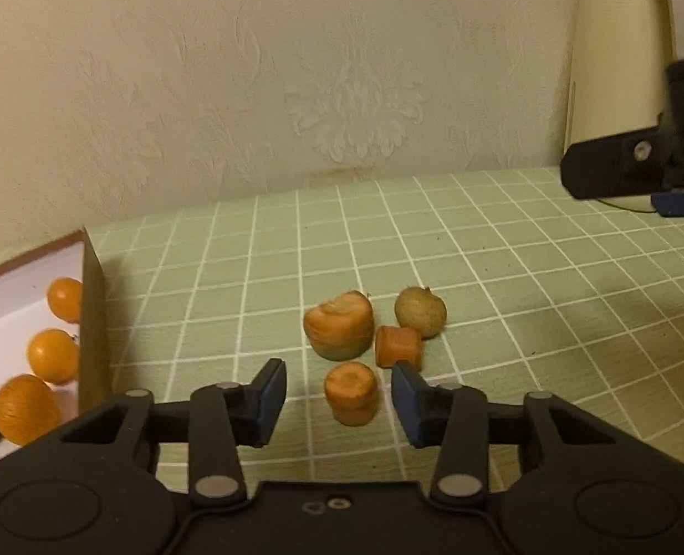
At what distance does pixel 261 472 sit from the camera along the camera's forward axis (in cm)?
16.3

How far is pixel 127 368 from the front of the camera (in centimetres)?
21.9

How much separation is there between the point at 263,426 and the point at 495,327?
0.522 ft

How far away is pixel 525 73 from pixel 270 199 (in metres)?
0.297

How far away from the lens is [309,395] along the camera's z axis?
0.648ft

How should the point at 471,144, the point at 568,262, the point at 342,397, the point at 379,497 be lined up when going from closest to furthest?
1. the point at 379,497
2. the point at 342,397
3. the point at 568,262
4. the point at 471,144

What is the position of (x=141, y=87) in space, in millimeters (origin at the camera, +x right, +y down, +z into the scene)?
(-195, -183, 338)

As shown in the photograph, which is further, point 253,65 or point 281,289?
point 253,65

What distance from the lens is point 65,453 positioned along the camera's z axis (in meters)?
0.060

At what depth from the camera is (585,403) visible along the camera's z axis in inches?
6.73

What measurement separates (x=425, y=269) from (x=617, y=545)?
23.9cm

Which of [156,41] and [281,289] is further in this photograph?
[156,41]

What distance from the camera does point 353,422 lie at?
0.178 metres

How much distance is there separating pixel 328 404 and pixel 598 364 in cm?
14.5

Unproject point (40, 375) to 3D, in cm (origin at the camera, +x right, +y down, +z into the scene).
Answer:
(-17.5, 5.8, 18.9)

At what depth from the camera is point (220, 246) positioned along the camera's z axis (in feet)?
1.054

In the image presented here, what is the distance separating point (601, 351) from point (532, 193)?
0.667ft

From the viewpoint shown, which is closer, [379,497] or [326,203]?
[379,497]

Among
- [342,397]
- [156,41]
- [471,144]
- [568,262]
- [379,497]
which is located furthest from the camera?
[471,144]

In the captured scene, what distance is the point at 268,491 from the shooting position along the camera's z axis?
6.1 centimetres

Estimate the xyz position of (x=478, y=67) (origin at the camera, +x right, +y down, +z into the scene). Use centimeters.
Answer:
(13.8, -21.3, 36.5)

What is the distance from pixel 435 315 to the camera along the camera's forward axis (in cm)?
21.0

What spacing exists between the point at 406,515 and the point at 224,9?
396 mm
